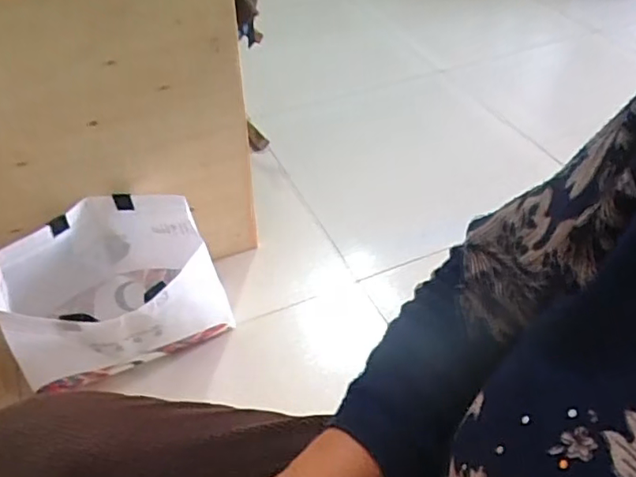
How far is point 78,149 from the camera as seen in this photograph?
35.22 inches

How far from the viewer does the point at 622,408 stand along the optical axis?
0.197 metres

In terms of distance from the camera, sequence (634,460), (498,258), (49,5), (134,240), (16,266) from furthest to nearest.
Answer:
(134,240), (16,266), (49,5), (498,258), (634,460)

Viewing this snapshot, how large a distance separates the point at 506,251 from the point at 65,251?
82.6cm

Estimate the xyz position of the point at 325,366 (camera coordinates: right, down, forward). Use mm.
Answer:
(15, 245, 1117)

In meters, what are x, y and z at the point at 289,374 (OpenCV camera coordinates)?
(-0.054, 0.258, 1.101)

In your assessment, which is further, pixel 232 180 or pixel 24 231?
pixel 232 180

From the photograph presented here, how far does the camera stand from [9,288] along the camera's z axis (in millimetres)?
904

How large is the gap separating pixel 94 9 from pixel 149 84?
13.4 centimetres

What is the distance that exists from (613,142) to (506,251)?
0.085 m

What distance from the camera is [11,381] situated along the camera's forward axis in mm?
941

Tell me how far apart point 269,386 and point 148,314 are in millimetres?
356

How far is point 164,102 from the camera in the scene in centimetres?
92.0

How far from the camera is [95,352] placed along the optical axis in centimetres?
86.4

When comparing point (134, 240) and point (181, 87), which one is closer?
point (181, 87)

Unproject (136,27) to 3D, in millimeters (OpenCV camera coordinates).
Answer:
(-264, -308, 834)

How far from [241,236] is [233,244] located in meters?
0.023

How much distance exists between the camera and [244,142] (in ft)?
3.487

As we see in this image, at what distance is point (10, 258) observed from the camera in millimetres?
875

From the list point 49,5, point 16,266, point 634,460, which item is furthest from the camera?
point 16,266

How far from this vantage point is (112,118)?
89.5cm

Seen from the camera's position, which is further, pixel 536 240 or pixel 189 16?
pixel 189 16

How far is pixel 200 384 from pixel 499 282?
0.824m
